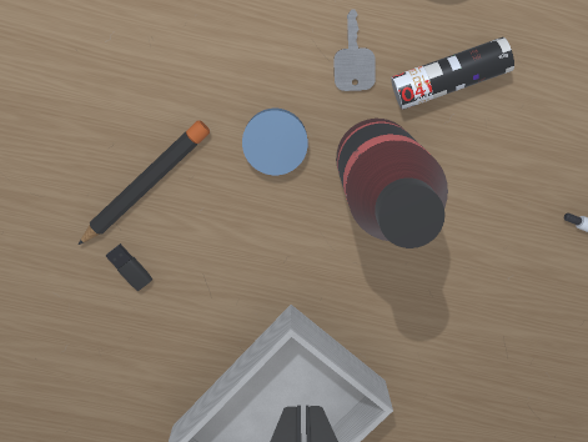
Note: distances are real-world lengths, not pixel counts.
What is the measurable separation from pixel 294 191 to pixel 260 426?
0.177 metres

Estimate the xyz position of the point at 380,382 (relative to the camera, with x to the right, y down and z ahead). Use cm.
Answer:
(6.0, 11.3, 44.2)

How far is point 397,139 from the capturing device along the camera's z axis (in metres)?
0.326

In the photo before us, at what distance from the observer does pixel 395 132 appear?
0.344m

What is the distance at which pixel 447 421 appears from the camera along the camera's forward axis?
0.464 meters

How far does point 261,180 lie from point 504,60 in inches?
6.49

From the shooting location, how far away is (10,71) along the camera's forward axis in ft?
1.267

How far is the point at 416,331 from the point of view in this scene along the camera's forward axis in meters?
0.441

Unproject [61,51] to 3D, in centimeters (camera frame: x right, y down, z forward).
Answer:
(-14.0, -10.2, 38.3)

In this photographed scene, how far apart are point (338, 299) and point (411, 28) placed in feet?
0.601

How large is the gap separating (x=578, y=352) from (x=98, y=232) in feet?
1.121

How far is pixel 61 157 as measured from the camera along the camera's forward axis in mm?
403

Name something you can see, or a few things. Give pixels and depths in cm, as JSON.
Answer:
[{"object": "plug", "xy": [129, 267], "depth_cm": 41.7}, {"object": "bottle", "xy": [392, 184], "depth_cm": 28.8}, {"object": "battery", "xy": [453, 73], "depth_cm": 36.7}, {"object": "cap", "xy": [275, 141], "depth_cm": 38.9}, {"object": "pencil", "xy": [146, 180], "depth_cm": 39.7}, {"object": "tray", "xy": [262, 401], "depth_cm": 45.4}]

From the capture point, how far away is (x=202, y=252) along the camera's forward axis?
42.3 centimetres

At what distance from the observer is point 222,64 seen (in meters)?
0.385
